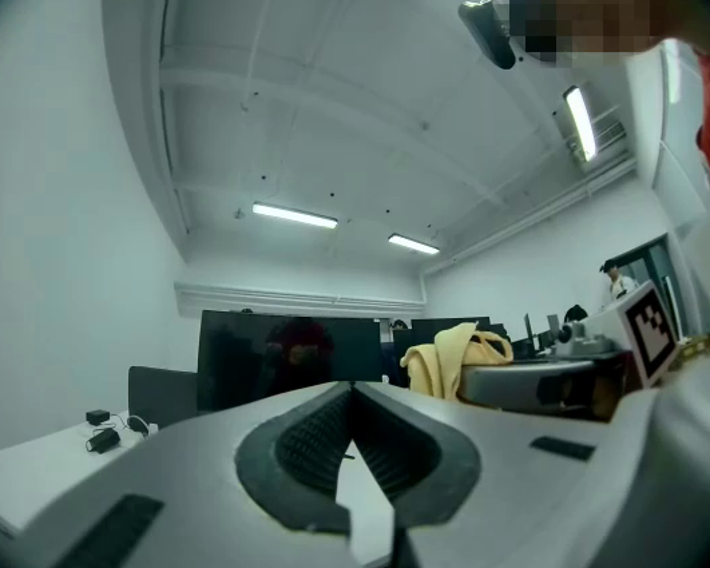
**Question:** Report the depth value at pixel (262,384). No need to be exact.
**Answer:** 0.6 meters

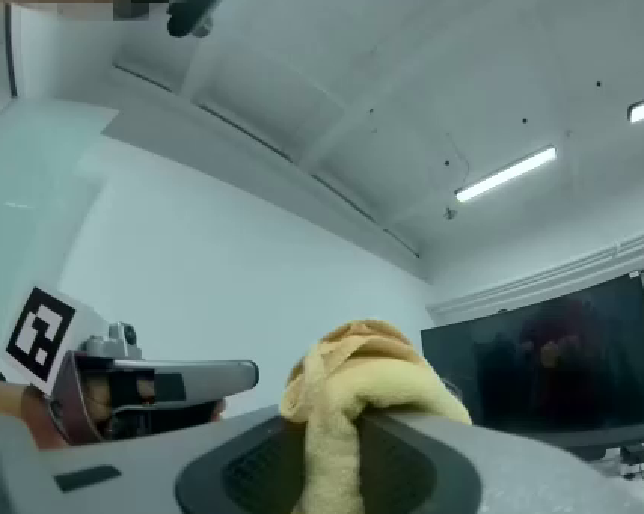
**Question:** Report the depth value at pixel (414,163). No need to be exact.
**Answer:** 2.8 meters

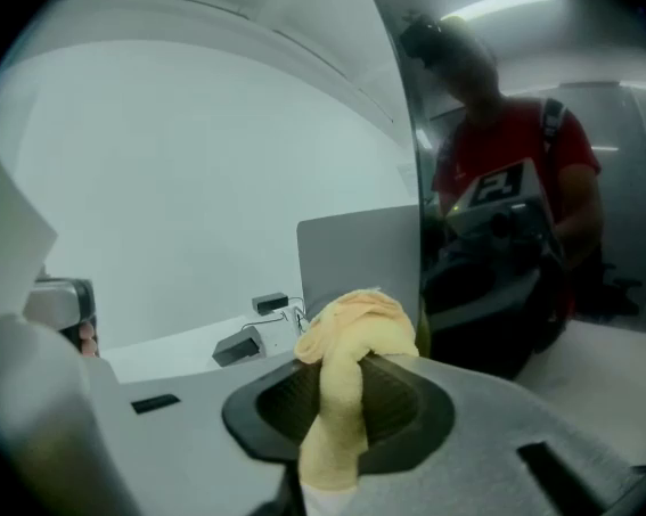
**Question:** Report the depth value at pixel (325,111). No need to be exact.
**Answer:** 1.5 meters

